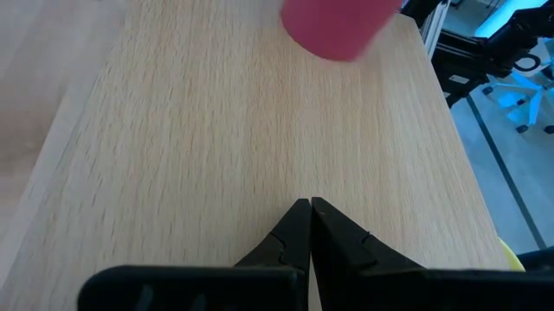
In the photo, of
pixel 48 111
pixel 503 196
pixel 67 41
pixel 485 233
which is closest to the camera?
pixel 485 233

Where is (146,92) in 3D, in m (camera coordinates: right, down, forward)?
(-0.057, -0.028, 0.119)

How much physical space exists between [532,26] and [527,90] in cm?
209.0

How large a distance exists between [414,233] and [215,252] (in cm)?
8.9

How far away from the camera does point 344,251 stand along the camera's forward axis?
63mm

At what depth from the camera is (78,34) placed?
0.291 metres

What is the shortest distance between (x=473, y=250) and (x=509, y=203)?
1850 millimetres

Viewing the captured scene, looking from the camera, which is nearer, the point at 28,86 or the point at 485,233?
the point at 485,233

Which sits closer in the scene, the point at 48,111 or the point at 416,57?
the point at 416,57

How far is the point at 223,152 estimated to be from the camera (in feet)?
0.384

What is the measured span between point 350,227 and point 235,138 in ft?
0.217

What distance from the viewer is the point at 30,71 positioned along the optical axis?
0.255m

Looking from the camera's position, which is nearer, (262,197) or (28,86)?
(262,197)

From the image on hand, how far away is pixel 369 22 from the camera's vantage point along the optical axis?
0.145 m

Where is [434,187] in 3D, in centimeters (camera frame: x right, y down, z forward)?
(8.1, 1.5, 14.5)

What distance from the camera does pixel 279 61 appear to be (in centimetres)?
15.4

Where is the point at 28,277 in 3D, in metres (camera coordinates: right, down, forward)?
(-0.071, 0.034, 0.078)

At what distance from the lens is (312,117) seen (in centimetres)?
14.2

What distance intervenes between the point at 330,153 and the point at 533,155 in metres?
2.420

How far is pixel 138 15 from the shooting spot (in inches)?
5.40

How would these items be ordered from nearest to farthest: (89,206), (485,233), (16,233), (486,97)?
(89,206)
(485,233)
(16,233)
(486,97)

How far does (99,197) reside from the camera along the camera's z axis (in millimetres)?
94

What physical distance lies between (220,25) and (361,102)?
89 mm
